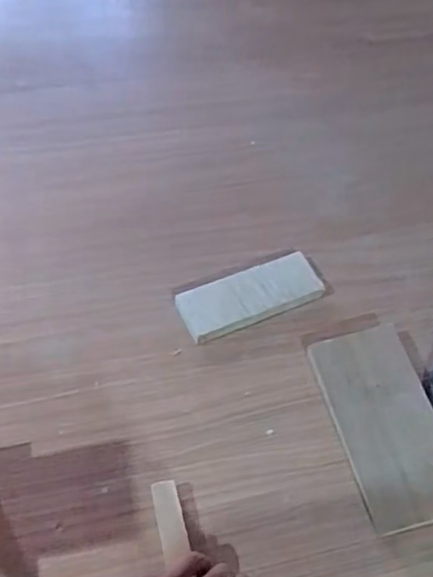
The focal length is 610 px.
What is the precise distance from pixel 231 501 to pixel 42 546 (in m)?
0.180

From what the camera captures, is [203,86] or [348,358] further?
[203,86]

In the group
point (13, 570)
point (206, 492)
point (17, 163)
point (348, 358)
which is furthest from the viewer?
point (17, 163)

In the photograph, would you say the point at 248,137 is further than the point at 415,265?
Yes

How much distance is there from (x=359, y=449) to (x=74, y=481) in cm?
28.2

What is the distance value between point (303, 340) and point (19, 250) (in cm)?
34.4

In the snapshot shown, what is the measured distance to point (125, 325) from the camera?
678mm

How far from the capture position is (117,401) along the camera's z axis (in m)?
0.630

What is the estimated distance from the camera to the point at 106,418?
61.6 centimetres

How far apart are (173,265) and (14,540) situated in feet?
1.145

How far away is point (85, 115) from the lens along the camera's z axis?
34.23 inches

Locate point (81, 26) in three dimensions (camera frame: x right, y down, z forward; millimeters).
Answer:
(-207, -396, 983)

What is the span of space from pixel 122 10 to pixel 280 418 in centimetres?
72.6

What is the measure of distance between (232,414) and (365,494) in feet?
0.499

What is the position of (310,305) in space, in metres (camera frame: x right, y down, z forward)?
(0.108, 0.021, 0.706)

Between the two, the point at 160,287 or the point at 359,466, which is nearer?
the point at 359,466

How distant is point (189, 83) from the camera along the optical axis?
92.6 cm

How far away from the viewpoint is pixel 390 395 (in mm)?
616

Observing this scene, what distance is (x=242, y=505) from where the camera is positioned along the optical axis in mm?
574

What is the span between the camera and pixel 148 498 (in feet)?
1.868

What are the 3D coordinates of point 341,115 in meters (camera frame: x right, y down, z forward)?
(0.173, -0.238, 0.883)

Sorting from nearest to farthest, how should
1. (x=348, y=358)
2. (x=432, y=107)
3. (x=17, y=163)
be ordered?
(x=348, y=358) < (x=17, y=163) < (x=432, y=107)

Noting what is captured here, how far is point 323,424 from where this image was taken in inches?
24.40
